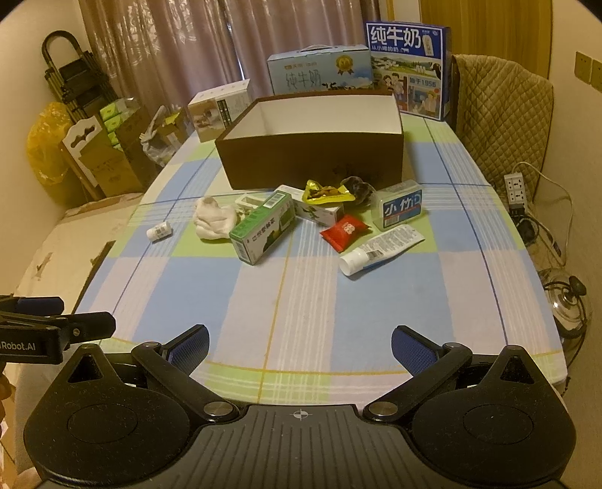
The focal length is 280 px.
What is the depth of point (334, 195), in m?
0.422
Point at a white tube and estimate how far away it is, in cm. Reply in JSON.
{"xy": [389, 243], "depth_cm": 39.3}
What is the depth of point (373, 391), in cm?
27.5
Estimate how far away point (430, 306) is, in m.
0.328
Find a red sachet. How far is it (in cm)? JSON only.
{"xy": [348, 230], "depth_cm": 41.0}
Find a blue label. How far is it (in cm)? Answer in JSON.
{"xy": [404, 207], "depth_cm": 40.9}
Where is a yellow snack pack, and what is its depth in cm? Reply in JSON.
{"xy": [316, 194], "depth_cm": 44.0}
